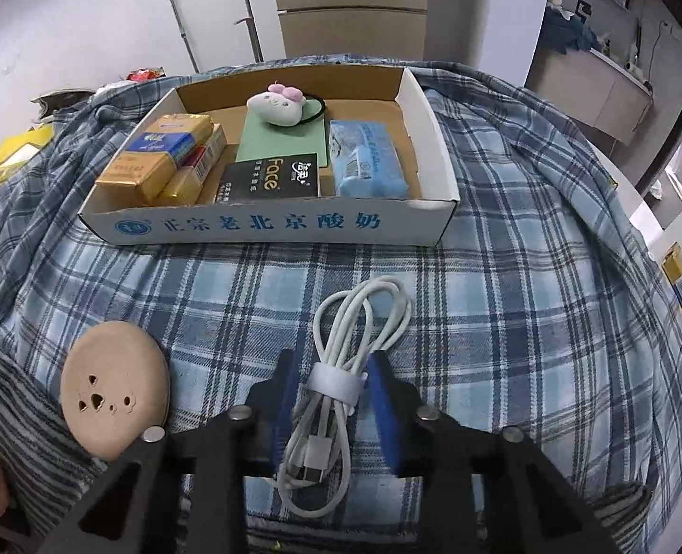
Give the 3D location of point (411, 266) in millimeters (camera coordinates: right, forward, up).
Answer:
(40, 160, 6)

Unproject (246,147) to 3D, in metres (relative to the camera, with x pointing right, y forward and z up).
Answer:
(-0.074, 0.206, 0.103)

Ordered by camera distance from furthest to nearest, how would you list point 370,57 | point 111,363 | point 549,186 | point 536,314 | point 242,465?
point 370,57 → point 549,186 → point 536,314 → point 111,363 → point 242,465

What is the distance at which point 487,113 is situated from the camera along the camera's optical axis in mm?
241

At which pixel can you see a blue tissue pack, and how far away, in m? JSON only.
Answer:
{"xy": [365, 160], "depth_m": 0.161}

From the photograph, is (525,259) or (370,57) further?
(370,57)

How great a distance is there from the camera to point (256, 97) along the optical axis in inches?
7.69

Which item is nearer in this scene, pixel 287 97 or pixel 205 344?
pixel 205 344

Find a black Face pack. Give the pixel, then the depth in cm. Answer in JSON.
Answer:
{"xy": [268, 181], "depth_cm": 16.3}

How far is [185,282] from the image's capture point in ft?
0.52

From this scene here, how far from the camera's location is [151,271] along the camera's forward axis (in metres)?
0.16

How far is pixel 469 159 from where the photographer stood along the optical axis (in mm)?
207

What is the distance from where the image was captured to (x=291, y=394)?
95 millimetres

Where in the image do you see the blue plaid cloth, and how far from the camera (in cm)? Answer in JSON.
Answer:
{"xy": [518, 299], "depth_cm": 14.9}

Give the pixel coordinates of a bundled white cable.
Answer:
(353, 318)

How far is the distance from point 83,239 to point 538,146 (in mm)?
418

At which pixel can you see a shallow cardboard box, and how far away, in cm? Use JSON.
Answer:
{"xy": [273, 226], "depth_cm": 15.1}

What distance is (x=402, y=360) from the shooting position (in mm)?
136

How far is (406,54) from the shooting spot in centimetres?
83.3

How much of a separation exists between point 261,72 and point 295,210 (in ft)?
0.63

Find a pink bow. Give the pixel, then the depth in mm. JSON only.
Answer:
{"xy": [291, 93], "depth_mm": 197}

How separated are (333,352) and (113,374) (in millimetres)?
120

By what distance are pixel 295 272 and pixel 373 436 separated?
9.5cm
